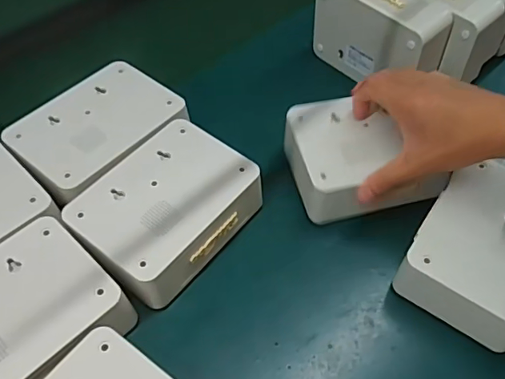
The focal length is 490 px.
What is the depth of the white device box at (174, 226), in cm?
43.0
